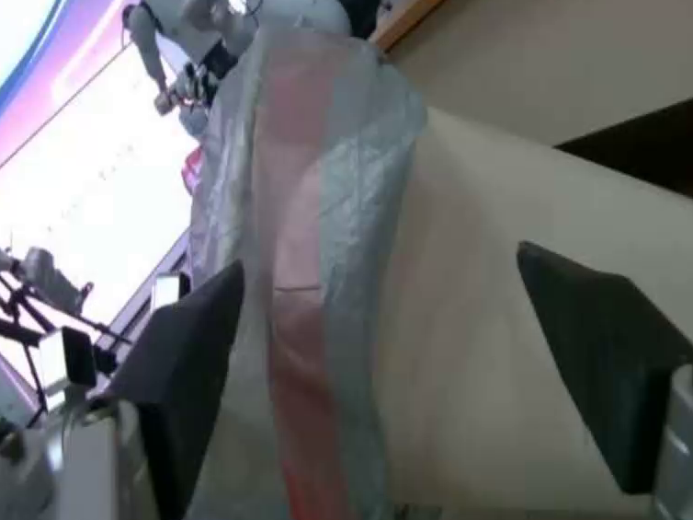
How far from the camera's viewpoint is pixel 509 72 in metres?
0.433

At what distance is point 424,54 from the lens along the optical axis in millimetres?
478

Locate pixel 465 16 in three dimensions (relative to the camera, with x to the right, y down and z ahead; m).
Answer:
(0.114, -0.176, 0.421)

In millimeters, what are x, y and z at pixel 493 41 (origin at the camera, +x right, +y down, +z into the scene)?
(141, -157, 422)

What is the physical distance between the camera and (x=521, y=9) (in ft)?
1.265

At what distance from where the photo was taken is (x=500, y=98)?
458mm

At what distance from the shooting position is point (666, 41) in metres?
0.337

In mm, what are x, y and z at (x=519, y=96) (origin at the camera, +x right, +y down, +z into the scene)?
(174, -123, 442)

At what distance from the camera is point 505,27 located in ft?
1.329

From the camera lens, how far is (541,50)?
0.399m

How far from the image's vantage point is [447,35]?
44.6cm

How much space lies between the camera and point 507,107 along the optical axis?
1.505 ft
